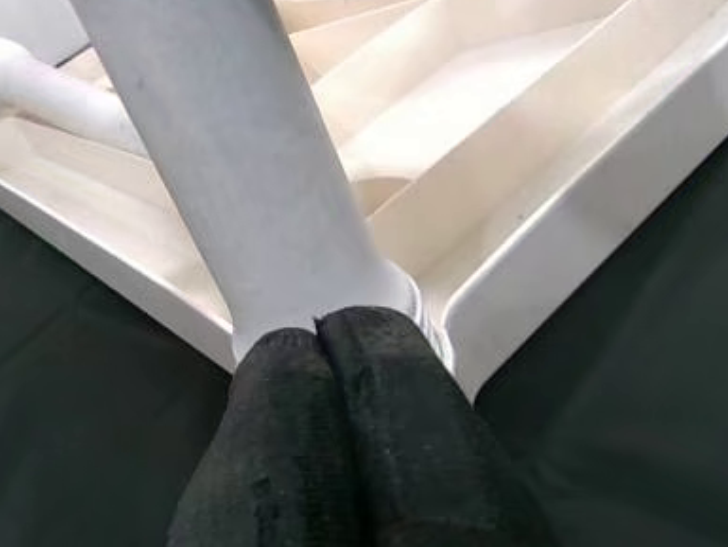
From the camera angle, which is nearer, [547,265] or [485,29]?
[547,265]

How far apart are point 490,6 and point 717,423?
0.195 metres

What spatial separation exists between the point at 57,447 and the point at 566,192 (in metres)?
0.170

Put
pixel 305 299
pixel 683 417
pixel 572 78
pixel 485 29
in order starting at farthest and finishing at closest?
pixel 485 29 > pixel 572 78 > pixel 683 417 > pixel 305 299

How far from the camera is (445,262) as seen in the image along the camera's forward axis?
20.8 cm

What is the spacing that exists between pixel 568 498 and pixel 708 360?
0.150 ft

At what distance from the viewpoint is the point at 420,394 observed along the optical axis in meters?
0.073

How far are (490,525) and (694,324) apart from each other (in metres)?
0.138

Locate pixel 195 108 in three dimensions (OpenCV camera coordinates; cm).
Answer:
(-2.4, -2.4, 10.9)

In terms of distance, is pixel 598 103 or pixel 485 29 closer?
pixel 598 103

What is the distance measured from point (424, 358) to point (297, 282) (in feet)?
0.149

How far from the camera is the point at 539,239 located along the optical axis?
0.183 meters

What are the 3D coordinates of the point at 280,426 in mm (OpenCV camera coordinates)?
(-7, 14, 68)

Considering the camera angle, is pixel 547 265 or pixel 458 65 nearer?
pixel 547 265

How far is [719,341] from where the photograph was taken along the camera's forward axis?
179mm

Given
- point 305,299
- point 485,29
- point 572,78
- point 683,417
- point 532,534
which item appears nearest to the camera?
point 532,534

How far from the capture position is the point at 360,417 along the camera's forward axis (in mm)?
73

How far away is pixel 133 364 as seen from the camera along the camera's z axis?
0.826ft

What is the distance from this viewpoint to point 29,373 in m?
0.271

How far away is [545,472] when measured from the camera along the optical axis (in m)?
0.164

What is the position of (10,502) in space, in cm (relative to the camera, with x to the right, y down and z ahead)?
(-10.9, 7.1, 22.4)

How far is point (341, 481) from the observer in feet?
0.213

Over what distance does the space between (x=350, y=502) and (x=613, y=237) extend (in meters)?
0.156
